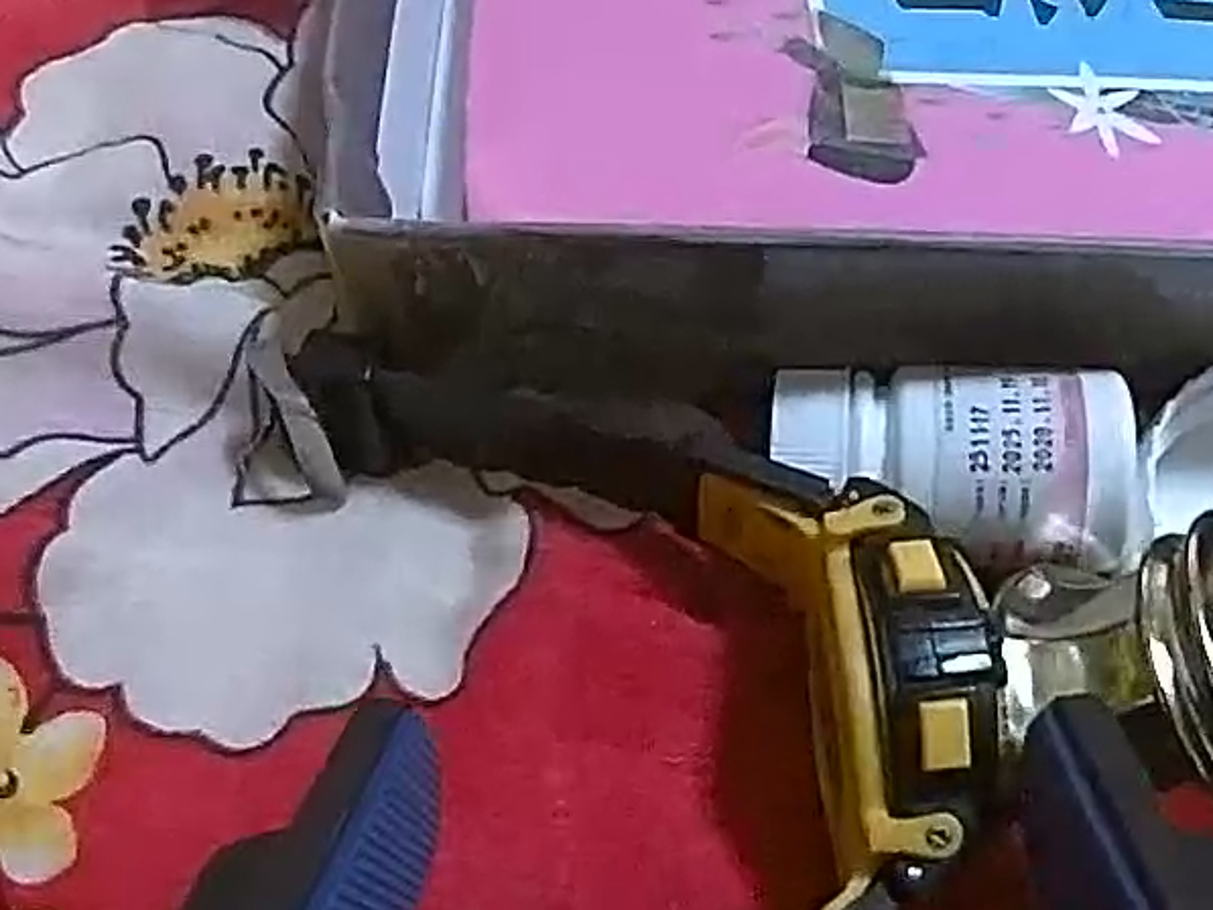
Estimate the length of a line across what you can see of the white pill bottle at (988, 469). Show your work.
True size ≈ 4.3 cm
Edges: (797, 469), (1140, 469)
Apparent size = 1140 - 797 = 343 px
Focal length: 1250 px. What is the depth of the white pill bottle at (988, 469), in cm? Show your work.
Depth = focal length * true size / apparent size = 1250 * 4.3 / 343 = 15.7 cm
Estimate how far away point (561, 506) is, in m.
0.158
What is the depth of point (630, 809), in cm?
13.9
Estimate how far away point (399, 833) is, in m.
0.107
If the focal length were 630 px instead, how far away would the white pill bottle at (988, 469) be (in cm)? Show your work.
Depth = focal length * true size / apparent size = 630 * 4.3 / 343 = 7.9 cm
